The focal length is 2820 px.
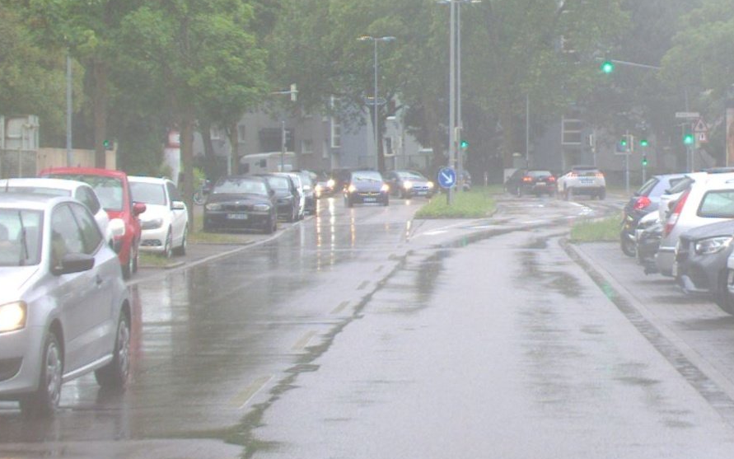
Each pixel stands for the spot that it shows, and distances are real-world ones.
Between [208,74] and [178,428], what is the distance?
43.8 meters

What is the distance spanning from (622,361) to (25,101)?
5651 centimetres

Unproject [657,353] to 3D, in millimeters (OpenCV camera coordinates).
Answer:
(2451, 1035, 23727)

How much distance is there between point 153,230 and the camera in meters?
41.1

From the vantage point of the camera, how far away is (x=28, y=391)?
58.0ft

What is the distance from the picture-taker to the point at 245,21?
59642mm

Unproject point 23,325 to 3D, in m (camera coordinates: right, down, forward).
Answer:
(-2.12, 0.59, 17.60)

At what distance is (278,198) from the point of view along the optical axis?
69204 millimetres

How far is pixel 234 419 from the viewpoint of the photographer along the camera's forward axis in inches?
693

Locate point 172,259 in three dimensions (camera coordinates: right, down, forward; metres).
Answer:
(-3.11, 0.47, 45.49)

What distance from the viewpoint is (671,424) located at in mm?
17230

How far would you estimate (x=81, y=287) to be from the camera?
18.2 metres

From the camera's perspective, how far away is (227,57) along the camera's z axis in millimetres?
60823

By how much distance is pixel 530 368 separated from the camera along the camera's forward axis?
71.0 ft
